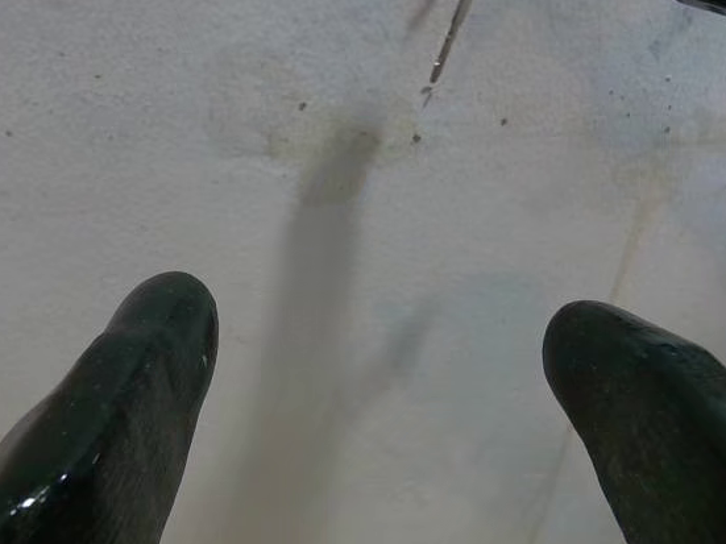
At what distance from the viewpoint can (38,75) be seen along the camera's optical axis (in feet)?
0.80

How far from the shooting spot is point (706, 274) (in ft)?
1.42

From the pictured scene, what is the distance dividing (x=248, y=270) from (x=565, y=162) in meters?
0.21

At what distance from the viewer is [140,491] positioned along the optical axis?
0.07 meters

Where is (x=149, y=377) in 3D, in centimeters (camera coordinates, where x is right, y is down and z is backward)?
(-2.7, 1.4, -6.8)

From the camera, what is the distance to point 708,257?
0.42 metres

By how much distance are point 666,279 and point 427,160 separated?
0.23 meters

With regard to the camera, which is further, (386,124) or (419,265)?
(419,265)

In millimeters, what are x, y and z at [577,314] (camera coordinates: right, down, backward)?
(39, 8, -99)

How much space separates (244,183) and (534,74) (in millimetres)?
175

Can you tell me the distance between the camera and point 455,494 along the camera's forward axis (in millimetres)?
490

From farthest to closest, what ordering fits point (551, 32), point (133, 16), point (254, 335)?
1. point (254, 335)
2. point (551, 32)
3. point (133, 16)

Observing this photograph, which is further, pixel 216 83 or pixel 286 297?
pixel 286 297

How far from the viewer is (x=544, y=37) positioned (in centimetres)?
30.0

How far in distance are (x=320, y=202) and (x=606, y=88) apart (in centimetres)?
18.4

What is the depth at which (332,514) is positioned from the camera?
46.0cm

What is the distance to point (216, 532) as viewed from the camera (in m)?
0.43

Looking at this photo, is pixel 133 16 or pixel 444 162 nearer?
pixel 133 16

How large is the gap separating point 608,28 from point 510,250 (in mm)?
142

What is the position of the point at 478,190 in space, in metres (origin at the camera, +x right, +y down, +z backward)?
(0.071, -0.050, -0.338)

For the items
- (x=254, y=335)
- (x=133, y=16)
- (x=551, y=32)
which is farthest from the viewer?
(x=254, y=335)

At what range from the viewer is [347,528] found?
1.560ft

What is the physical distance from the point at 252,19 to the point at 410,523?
1.436 ft
